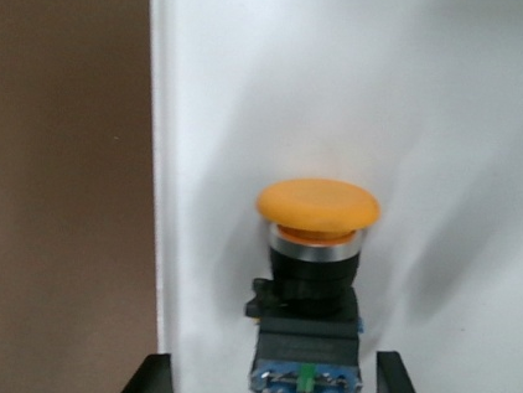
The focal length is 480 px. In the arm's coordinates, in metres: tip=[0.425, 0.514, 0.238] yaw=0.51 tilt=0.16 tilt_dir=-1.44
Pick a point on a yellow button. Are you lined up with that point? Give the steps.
Yellow button: at (311, 270)
Going straight down, the gripper lands at: (276, 355)
Offset right in the picture ≈ 0.012 m
Offset up in the picture ≈ 0.026 m
Picture right, in the arm's axes = (cos(yaw), sin(yaw)) = (cos(0.51), sin(0.51)) = (0.873, 0.488)
Picture up, in the arm's axes = (-sin(yaw), cos(yaw)) = (-0.488, 0.873)
Move = offset right × picture right + offset up × picture up = 0.012 × (0.873, 0.488) + 0.026 × (-0.488, 0.873) = (-0.002, 0.029) m
New position = tip + move = (0.425, 0.514) + (-0.002, 0.029) = (0.423, 0.543) m
Distance to move = √((-0.002)² + 0.029²) = 0.029 m
Lined up (within 0.02 m)? 0.029 ≥ 0.02, so no
